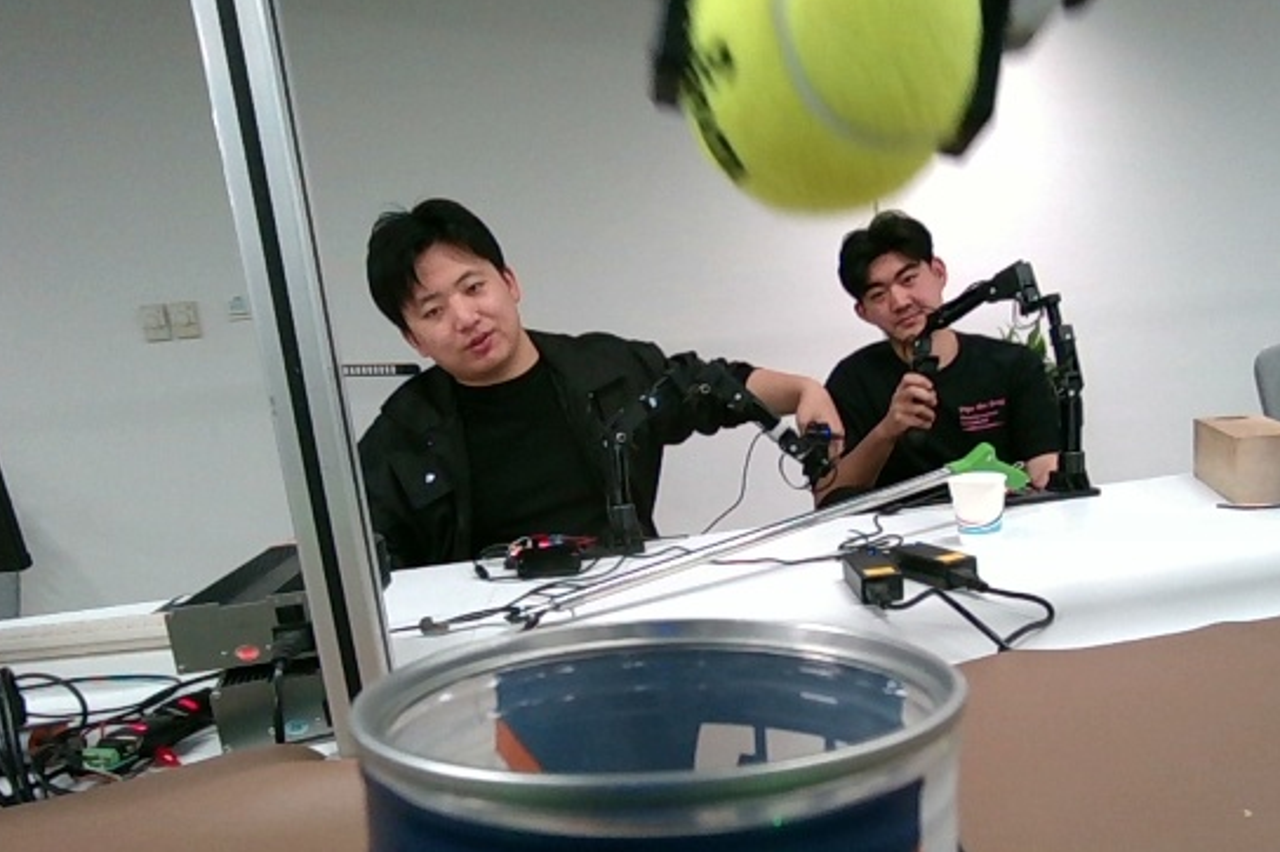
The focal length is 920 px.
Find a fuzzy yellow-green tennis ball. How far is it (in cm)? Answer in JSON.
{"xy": [834, 71], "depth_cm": 23.5}
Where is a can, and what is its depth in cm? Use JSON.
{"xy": [667, 841], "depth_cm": 9.0}
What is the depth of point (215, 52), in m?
0.540
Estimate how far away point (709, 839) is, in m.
0.091
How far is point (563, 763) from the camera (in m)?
0.147
